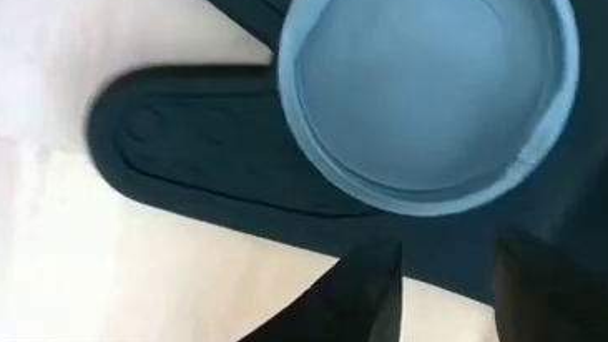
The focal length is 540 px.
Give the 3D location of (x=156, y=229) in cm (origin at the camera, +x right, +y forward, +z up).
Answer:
(-4.9, 19.6, -2.0)

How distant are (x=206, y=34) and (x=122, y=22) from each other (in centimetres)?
2.6

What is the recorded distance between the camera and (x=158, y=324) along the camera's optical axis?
0.204 m

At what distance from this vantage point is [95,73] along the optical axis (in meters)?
0.183

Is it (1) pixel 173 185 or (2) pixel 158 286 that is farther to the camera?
(2) pixel 158 286

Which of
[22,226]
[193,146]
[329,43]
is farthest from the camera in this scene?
[22,226]

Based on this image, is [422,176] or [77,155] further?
[77,155]

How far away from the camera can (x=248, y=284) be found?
200 mm

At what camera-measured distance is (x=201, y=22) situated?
0.585ft

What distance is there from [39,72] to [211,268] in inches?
3.32

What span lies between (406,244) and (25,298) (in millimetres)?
131

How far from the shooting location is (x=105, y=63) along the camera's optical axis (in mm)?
182

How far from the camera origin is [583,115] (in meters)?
0.169

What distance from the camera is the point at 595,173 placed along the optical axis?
0.567ft

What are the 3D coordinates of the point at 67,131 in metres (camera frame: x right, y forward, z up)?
(-0.075, 0.188, 0.013)

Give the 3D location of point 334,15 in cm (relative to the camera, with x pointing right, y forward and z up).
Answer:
(0.7, 11.4, 3.3)

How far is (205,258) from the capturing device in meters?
0.198

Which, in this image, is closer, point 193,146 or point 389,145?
point 389,145

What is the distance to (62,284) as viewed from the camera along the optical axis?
201 millimetres

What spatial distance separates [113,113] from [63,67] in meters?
0.024

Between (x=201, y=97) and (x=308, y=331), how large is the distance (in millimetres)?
121

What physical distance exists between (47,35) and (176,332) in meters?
0.109

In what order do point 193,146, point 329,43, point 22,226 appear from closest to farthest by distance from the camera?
point 329,43, point 193,146, point 22,226
